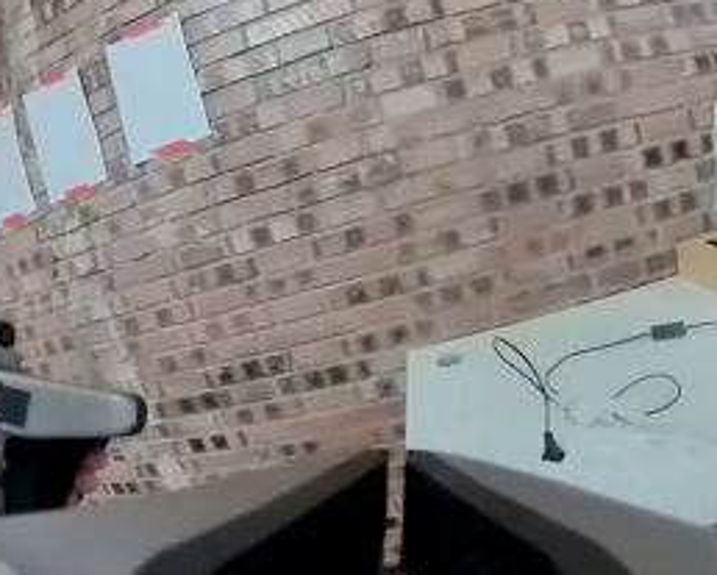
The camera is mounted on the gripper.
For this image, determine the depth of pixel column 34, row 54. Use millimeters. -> 861 millimeters
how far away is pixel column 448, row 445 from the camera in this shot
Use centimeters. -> 60.2 centimeters
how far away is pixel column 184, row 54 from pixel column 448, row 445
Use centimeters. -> 94.4 centimeters
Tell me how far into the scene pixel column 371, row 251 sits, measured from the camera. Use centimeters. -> 90.7 centimeters
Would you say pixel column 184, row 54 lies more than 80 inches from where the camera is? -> Nope
